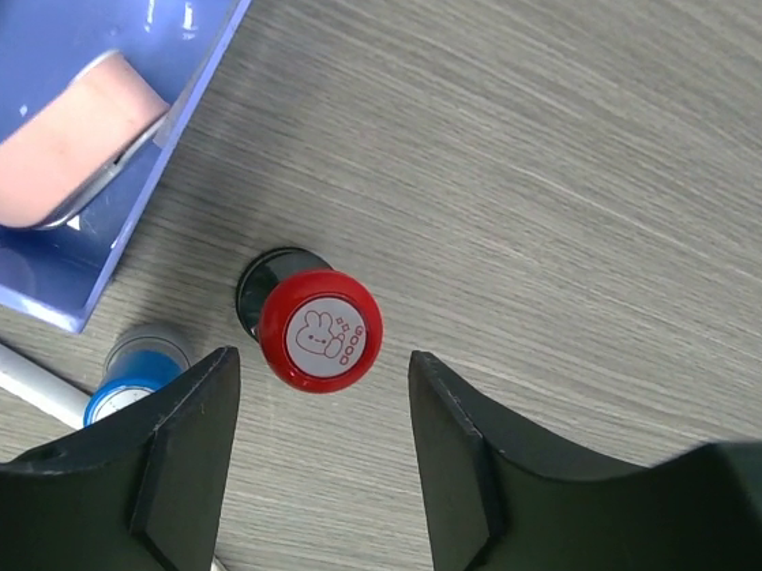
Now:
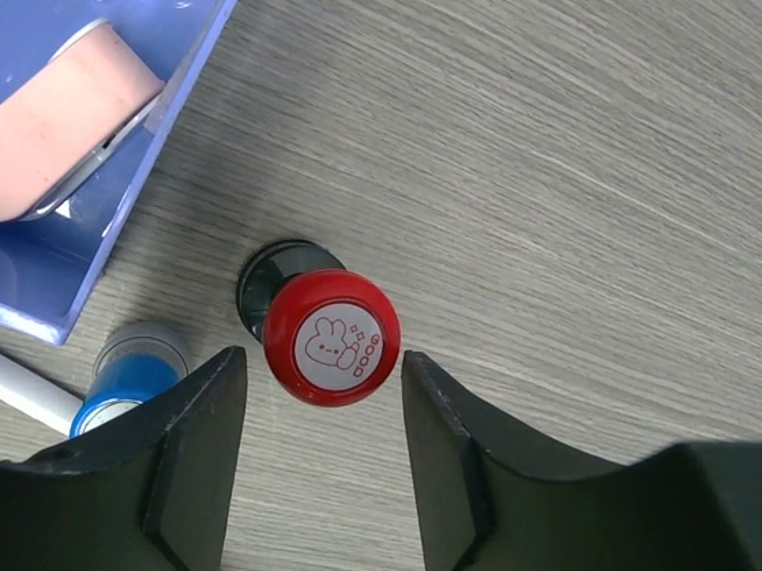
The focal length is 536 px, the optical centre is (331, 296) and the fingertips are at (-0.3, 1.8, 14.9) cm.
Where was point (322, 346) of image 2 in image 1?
[311, 337]
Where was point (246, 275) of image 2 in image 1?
[244, 280]
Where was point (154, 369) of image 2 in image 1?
[160, 363]
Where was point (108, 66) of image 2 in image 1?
[119, 90]
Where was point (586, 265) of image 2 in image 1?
[565, 271]
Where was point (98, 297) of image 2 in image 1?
[109, 302]
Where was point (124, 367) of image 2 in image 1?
[133, 361]
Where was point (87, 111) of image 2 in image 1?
[101, 129]
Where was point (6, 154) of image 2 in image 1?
[29, 167]
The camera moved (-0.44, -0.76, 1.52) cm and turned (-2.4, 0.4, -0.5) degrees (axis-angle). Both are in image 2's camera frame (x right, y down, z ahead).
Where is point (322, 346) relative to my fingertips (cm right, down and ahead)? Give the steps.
Match in image 1: (311, 337)
Lens distortion: small
Corrected for the turn = (311, 337) rotated by (2.4, -0.4, 0.5) degrees = (307, 314)
Shift in y = 314 - 346 = -32 px
Pixels from centre = 314 - 296 = 18 px
Depth = (focal length * move down - pixels from centre * move ahead) / shift = (536 * (-0.76) - 18 * 1.52) / (-32) = (-407.36 - 27.36) / (-32) = -434.72 / (-32) = 13.6 cm
Right of the camera = (x - centre x) * depth / focal length = (322 - 331) * 13.6 / 536 = -0.2 cm
Down from the camera = (y - centre y) * depth / focal length = (346 - 296) * 13.6 / 536 = 1.3 cm
From the fingertips = (right, down, depth) - fingertips = (-0.2, 1.3, 13.6) - (-0.3, 1.8, 14.9) = (0.1, -0.5, -1.3) cm
Between the fingers? maybe
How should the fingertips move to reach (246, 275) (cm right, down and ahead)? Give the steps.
Match in image 1: (244, 280)
Lens distortion: small
Corrected for the turn = (244, 280) rotated by (2.4, -0.4, 0.5) degrees = (240, 257)
Shift in y = 257 - 275 = -18 px
Pixels from centre = 257 - 296 = -39 px
Depth = (focal length * move down - pixels from centre * move ahead) / shift = (536 * (-0.76) - (-39) * 1.52) / (-18) = (-407.36 - (-59.28)) / (-18) = -348.08 / (-18) = 19.3 cm
Right of the camera = (x - centre x) * depth / focal length = (246 - 331) * 19.3 / 536 = -3.1 cm
Down from the camera = (y - centre y) * depth / focal length = (275 - 296) * 19.3 / 536 = -0.8 cm
From the fingertips = (right, down, depth) - fingertips = (-3.1, -0.8, 19.3) - (-0.3, 1.8, 14.9) = (-2.8, -2.6, 4.4) cm
Between the fingers? no
